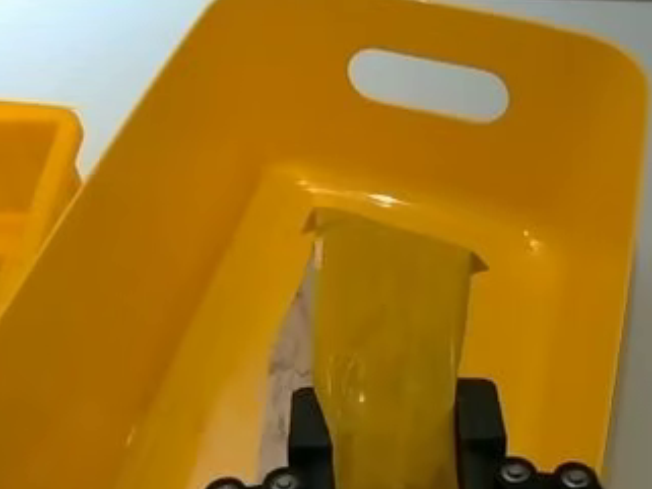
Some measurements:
Question: Find the real distance, not the image one, between pixel (61, 402) and pixel (267, 256). Report lengths in centimeters. Reply in plain English.
Answer: The segment joining pixel (61, 402) and pixel (267, 256) has a length of 15.7 cm.

Question: Which of pixel (61, 402) and pixel (638, 433) is the camera farther from? Reply in plain English.
Answer: Given pixel (61, 402) and pixel (638, 433), the farther one from the lens is pixel (638, 433).

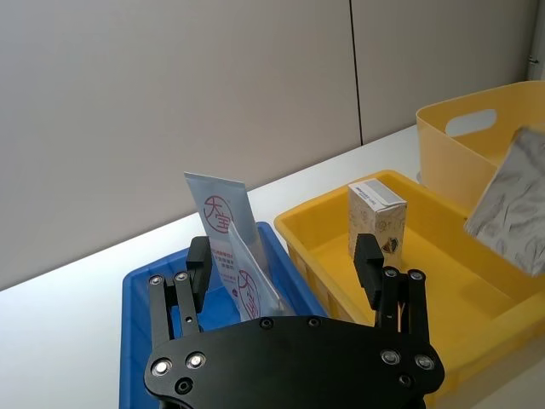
Question: Find the real distance, not the image one, between pixel (31, 330) and pixel (366, 237). Report lengths in centimeters. Reply in plain English.
Answer: The segment joining pixel (31, 330) and pixel (366, 237) has a length of 46.6 cm.

Question: Which of pixel (268, 99) and pixel (366, 237) is the camera farther from? Reply in plain English.
Answer: Given pixel (268, 99) and pixel (366, 237), the farther one from the lens is pixel (268, 99).

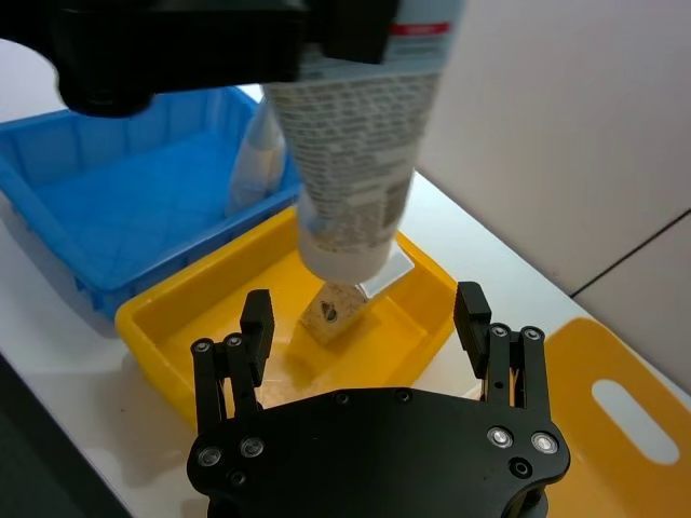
Question: Find the real distance, not the image one, between pixel (255, 317) and pixel (185, 178). Report lengths in centimeters. Reply in plain English.
Answer: The segment joining pixel (255, 317) and pixel (185, 178) has a length of 32.7 cm.

Question: Which of pixel (185, 178) and pixel (70, 329) is the camera farther from? Reply in plain English.
Answer: Given pixel (185, 178) and pixel (70, 329), the farther one from the lens is pixel (185, 178).

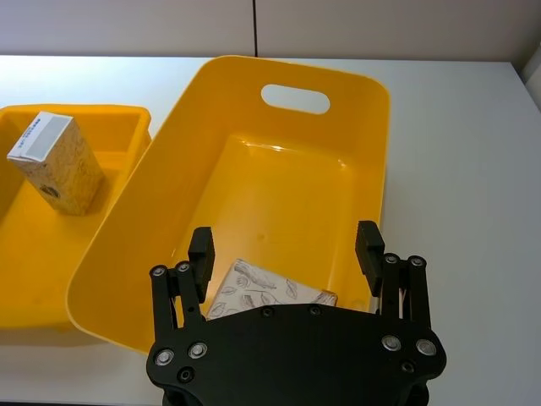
Question: Find the real distance, not the image one, between pixel (64, 45) and pixel (519, 247). Report lengths in centimeters. Reply in plain English.
Answer: The segment joining pixel (64, 45) and pixel (519, 247) has a length of 73.5 cm.

Question: Which of pixel (79, 333) and pixel (519, 247) is the camera farther from? Reply in plain English.
Answer: Given pixel (79, 333) and pixel (519, 247), the farther one from the lens is pixel (519, 247).

